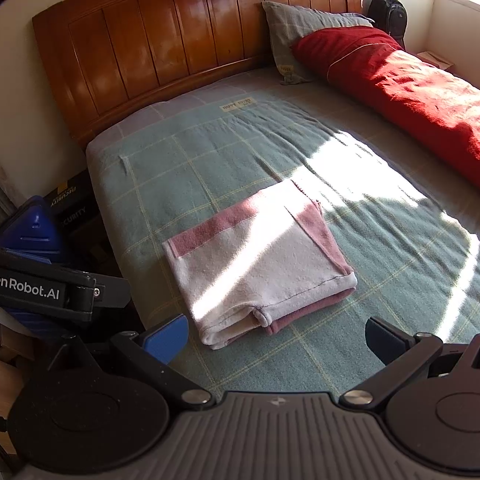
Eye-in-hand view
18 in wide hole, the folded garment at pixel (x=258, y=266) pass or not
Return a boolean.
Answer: true
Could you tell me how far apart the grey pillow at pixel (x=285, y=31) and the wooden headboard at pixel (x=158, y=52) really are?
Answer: ~19.4 in
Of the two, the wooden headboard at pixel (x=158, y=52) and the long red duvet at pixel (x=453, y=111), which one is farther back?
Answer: the wooden headboard
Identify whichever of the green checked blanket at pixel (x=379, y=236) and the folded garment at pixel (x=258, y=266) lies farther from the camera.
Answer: the green checked blanket
